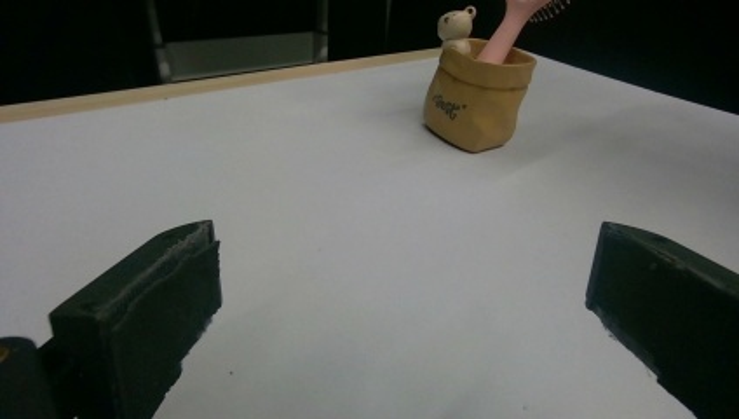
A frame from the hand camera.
The camera is separated from point x=511, y=288 by 21.1 centimetres.
The camera is separated from point x=63, y=170 by 25.2 centimetres.
The camera is separated from point x=333, y=367 by 16.3 centimetres.
The camera is separated from point x=406, y=144 by 33.5 centimetres.
The camera is separated from point x=691, y=294 by 6.2 centimetres.
The camera is separated from point x=98, y=124 by 30.6 centimetres.
Point x=265, y=53 has a depth from the camera of 176.1 centimetres.
